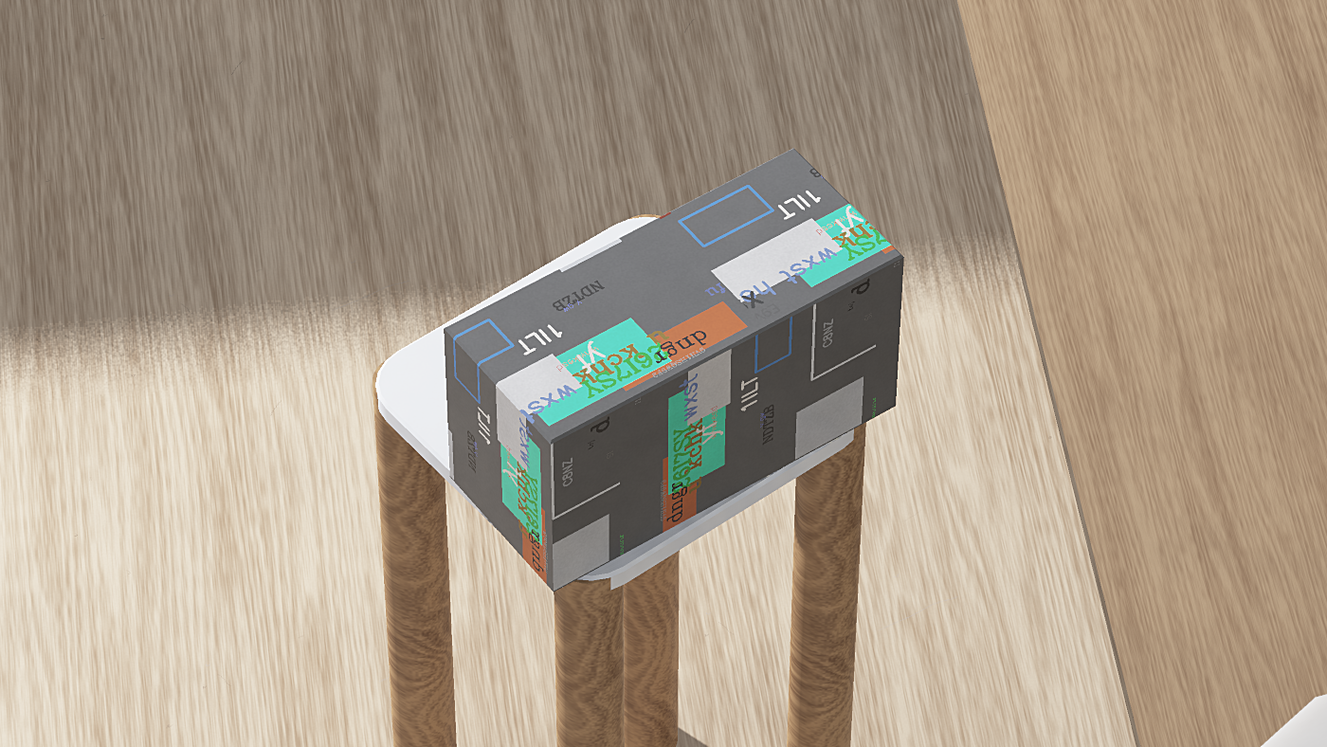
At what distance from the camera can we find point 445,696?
1.70 m

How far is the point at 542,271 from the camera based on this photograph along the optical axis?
162.2cm

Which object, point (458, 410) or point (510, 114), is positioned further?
point (510, 114)

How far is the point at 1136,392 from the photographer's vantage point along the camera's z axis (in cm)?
309.3

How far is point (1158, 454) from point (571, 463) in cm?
159.4

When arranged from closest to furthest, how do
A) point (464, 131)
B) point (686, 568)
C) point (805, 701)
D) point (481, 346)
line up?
point (481, 346)
point (805, 701)
point (686, 568)
point (464, 131)

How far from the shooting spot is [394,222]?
1986mm

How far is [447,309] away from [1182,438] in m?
1.18

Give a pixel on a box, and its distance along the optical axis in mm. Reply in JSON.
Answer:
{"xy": [673, 367], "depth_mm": 1505}

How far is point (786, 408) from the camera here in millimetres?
1548

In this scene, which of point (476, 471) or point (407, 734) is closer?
point (476, 471)

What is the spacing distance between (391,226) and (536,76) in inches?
3.79

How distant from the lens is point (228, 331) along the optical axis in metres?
1.95

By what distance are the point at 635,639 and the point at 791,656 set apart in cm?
10.7

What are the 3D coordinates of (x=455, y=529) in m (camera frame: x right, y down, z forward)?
(-0.075, 0.056, 1.885)

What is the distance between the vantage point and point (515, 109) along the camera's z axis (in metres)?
2.03

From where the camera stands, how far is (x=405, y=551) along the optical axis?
64.50 inches

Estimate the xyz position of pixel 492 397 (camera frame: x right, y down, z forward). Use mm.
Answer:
(-49, 7, 1508)
